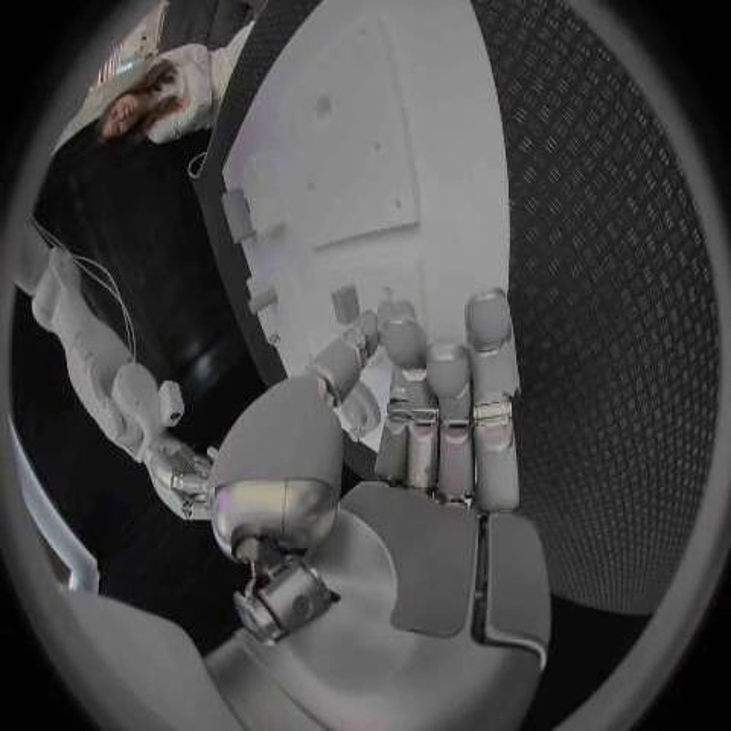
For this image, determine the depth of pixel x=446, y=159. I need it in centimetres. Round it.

I'd estimate 9cm.

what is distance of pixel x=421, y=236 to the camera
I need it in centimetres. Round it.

Depth: 12cm.

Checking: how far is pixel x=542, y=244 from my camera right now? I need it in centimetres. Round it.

About 8cm from the camera.

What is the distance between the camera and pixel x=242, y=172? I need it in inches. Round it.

8in.

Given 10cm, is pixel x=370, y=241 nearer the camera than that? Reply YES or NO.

NO

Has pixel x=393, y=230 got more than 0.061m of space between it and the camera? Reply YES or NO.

YES

